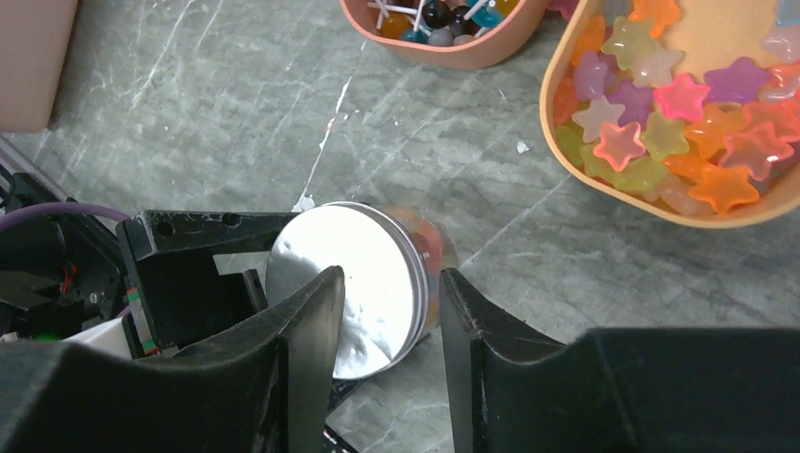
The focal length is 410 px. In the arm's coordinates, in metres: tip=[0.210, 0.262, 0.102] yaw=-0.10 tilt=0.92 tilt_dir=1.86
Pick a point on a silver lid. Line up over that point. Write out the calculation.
Silver lid: at (334, 236)
Spot straight below the gripper: (470, 251)
Offset right in the picture ~ -0.044 m
Offset up in the picture ~ 0.012 m
Picture right, in the arm's axes = (cos(yaw), sin(yaw)) = (cos(-0.10), sin(-0.10)) = (0.995, -0.100)
Picture up, in the arm's axes = (-sin(yaw), cos(yaw)) = (0.100, 0.995)
Move = offset right * picture right + offset up * picture up = -0.044 * (0.995, -0.100) + 0.012 * (0.100, 0.995) = (-0.043, 0.016) m
Goal = tip + move = (0.210, 0.262) + (-0.043, 0.016) = (0.167, 0.278) m
Distance to move = sqrt((-0.043)**2 + 0.016**2) = 0.046 m
Lined up before the move (within 0.02 m)? 0.046 >= 0.02, so no
